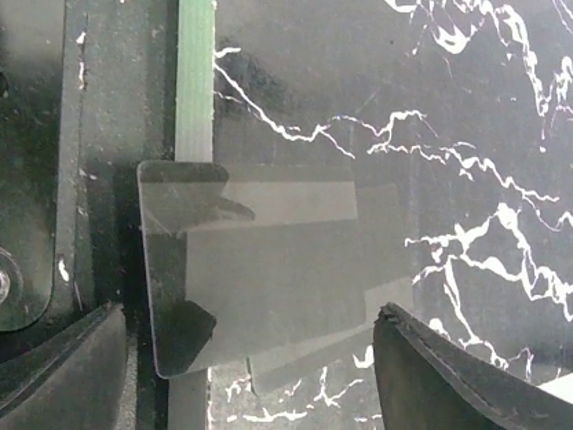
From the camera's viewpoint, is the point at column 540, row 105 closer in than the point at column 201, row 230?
No
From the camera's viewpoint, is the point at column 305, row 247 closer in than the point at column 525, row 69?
Yes
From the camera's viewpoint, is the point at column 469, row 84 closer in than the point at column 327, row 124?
No
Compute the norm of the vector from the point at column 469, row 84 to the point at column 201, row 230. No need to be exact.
Roughly 7 inches
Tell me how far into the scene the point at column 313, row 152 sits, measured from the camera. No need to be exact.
Roughly 8 inches
